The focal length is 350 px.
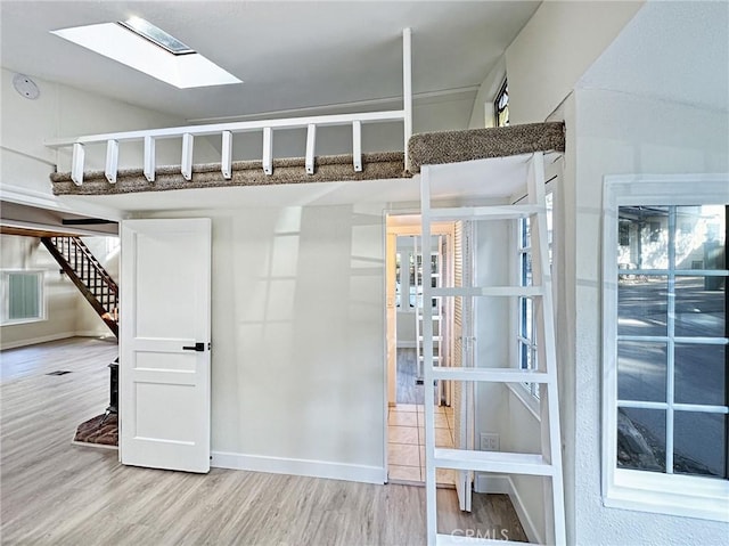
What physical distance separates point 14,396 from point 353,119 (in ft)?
18.4

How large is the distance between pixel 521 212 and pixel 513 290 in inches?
13.6

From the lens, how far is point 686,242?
1440mm

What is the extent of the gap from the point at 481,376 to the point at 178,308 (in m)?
2.45

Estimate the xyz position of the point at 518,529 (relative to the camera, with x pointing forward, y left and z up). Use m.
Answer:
(2.16, -0.95, -1.58)

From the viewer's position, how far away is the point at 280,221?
9.27ft

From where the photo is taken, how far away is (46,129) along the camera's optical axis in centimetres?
242

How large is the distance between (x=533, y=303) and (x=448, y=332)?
2327mm

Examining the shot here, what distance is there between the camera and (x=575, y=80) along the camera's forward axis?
1.44 m

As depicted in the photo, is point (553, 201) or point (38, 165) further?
point (38, 165)

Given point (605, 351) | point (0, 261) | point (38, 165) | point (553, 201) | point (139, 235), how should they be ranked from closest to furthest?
point (605, 351) < point (553, 201) < point (38, 165) < point (139, 235) < point (0, 261)

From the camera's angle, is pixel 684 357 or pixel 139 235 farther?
pixel 139 235

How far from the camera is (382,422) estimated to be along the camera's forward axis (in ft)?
8.77

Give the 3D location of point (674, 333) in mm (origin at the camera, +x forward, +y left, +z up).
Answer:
(1443, -1275, -248)

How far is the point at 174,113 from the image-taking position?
3221 millimetres

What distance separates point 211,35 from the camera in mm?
2088

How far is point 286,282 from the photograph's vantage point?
2.83 meters

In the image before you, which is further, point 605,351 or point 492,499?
point 492,499

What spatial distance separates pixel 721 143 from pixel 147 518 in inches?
142

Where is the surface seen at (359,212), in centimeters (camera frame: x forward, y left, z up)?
(272, 4, 47)

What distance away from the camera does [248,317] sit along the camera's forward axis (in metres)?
2.88

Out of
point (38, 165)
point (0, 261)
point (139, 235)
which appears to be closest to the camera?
point (38, 165)

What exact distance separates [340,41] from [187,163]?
120cm
